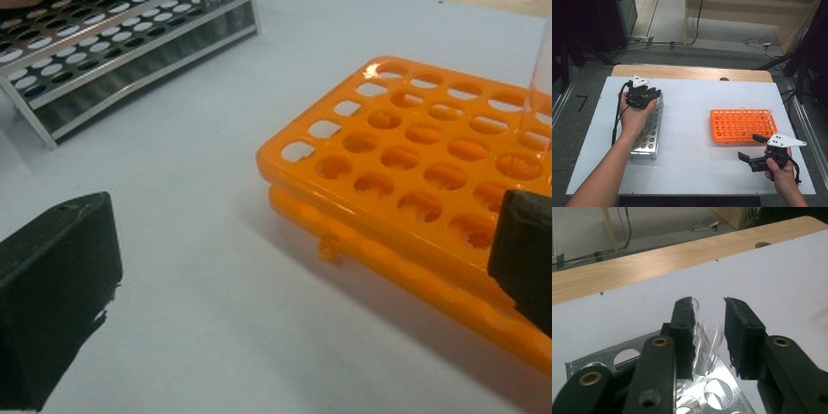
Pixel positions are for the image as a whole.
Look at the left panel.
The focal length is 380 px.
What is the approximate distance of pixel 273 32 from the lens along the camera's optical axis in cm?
40.4

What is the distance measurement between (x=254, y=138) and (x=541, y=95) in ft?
0.595

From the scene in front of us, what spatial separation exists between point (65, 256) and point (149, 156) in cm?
23.6

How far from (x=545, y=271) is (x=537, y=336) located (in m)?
0.087

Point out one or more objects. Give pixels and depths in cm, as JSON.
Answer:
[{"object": "orange rack", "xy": [431, 173], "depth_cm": 17.0}]

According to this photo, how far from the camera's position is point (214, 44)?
37.6 centimetres

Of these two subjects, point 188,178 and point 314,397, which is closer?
point 314,397

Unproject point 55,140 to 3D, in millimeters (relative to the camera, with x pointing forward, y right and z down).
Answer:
(324, -191, -58)

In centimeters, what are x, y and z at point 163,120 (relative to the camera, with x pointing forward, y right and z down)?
(32.3, -9.7, -7.5)

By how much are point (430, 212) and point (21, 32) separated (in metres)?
0.350

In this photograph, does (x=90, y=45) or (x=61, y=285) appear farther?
(x=90, y=45)

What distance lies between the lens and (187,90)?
34.9 cm

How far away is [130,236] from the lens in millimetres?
238

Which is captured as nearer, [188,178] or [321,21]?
[188,178]

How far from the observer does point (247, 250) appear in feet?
0.711

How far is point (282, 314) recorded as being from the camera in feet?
0.613

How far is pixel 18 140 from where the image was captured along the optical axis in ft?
1.102

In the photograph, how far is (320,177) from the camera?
0.583 feet
